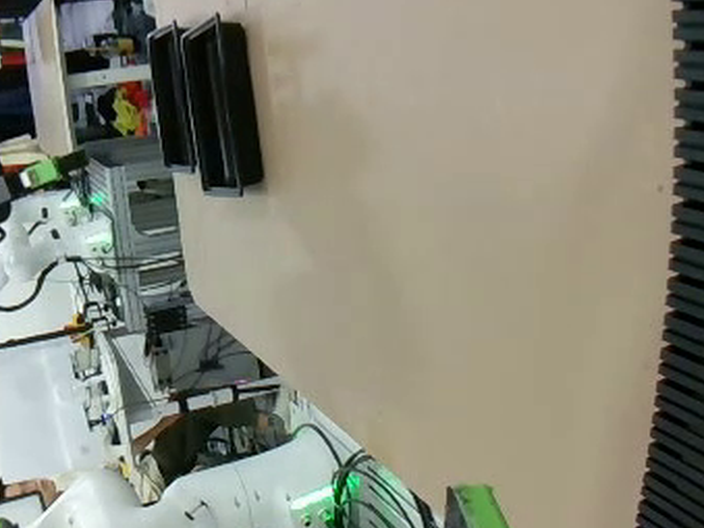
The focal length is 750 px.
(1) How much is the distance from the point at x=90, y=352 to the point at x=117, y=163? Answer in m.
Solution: 0.75
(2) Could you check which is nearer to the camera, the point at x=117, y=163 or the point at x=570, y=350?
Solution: point at x=570, y=350
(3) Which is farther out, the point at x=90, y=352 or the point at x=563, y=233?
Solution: point at x=90, y=352
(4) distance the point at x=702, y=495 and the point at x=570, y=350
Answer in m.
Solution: 0.12
